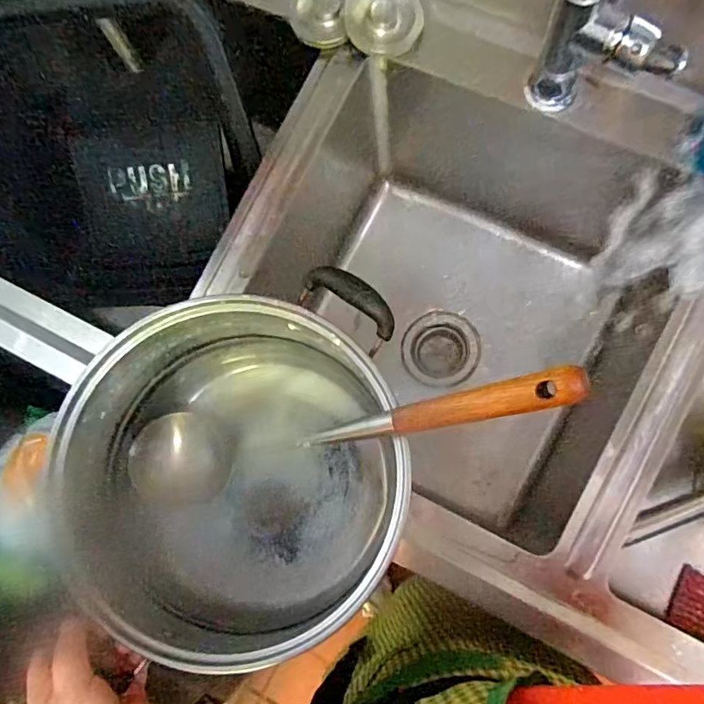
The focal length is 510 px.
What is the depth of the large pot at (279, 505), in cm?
44.9
